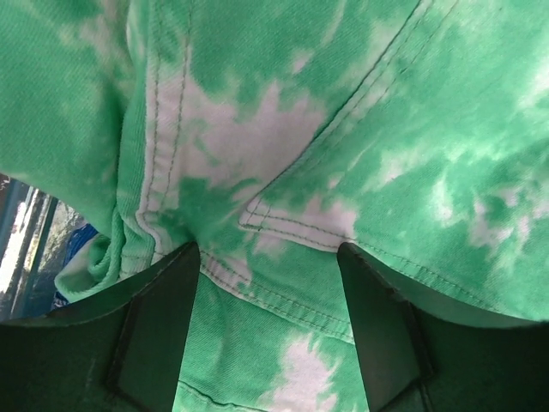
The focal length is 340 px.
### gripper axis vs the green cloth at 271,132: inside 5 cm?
no

